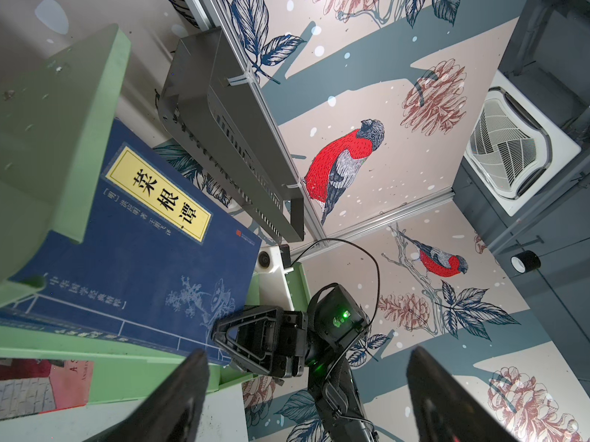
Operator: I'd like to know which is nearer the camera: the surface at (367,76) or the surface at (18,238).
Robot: Should be the surface at (18,238).
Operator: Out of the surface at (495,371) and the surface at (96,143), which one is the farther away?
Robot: The surface at (495,371) is the farther one.
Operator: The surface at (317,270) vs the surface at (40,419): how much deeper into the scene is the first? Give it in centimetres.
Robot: The gap is 63.6 cm.
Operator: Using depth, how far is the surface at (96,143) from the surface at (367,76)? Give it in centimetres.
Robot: 48.3 cm or so.
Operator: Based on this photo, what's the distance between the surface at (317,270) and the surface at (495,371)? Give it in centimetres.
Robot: I get 60.8 cm.
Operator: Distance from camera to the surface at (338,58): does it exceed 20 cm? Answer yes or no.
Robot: yes
